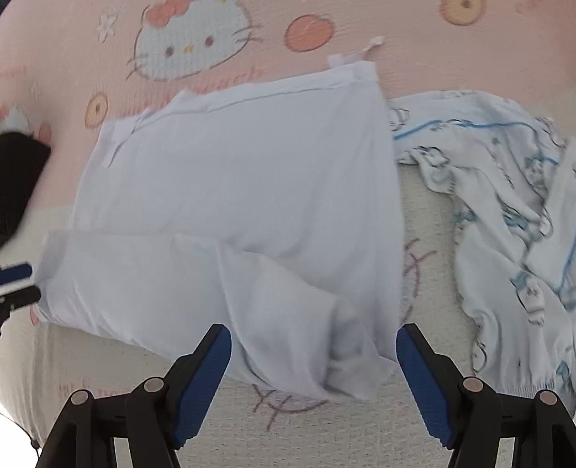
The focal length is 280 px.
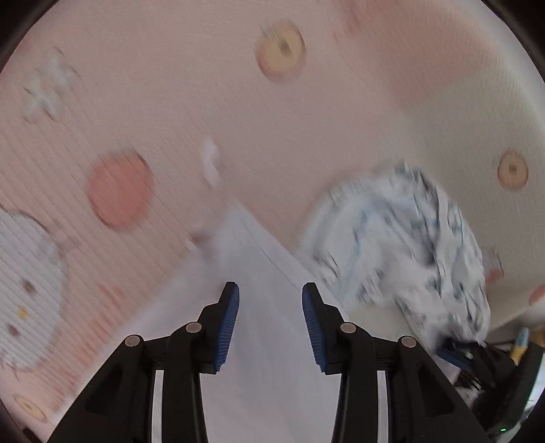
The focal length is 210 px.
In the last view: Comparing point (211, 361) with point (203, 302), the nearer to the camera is point (211, 361).
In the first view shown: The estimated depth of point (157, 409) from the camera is six centimetres.
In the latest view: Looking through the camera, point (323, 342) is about seven centimetres away.
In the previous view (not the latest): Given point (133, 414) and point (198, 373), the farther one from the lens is point (198, 373).
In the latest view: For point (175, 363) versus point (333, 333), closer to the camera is point (175, 363).
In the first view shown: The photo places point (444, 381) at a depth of six centimetres.
